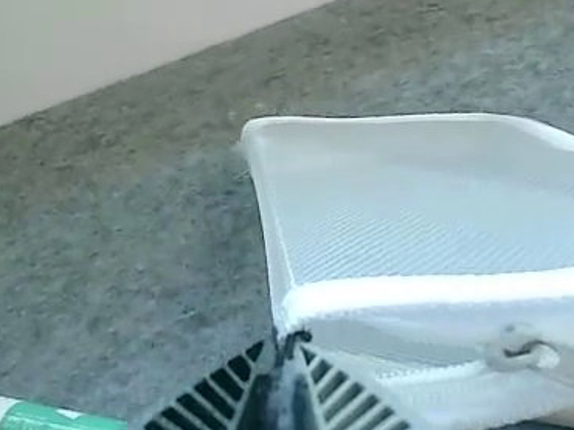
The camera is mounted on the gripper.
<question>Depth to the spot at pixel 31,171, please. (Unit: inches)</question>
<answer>Approx. 18.2 in</answer>
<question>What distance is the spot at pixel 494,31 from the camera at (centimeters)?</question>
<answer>Approx. 45.8 cm</answer>
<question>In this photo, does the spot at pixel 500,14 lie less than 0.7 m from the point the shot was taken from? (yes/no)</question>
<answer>Yes</answer>
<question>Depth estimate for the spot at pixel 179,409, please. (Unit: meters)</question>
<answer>Approx. 0.106 m</answer>
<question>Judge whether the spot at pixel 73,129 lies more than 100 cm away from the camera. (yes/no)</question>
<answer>No</answer>
